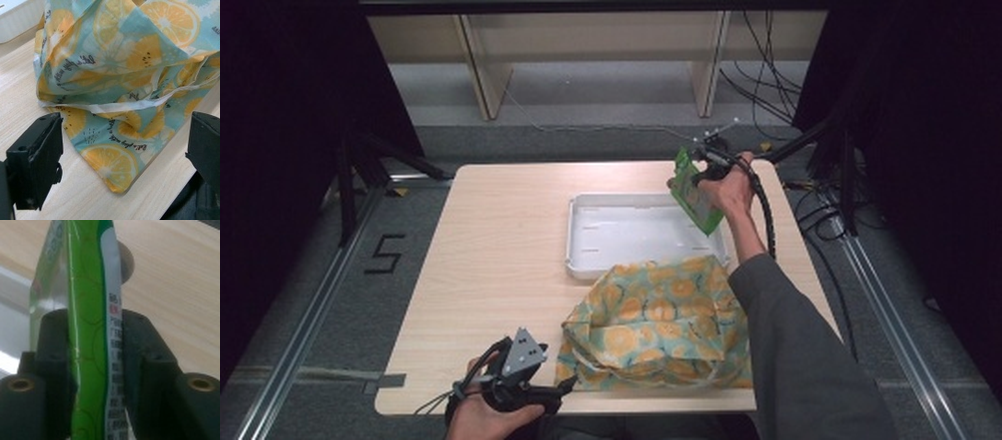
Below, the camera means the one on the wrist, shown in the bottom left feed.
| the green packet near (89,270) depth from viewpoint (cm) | 8.7 |
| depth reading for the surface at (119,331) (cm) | 9.1 |
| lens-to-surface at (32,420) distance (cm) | 5.9 |
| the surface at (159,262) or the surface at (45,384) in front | surface at (45,384) |
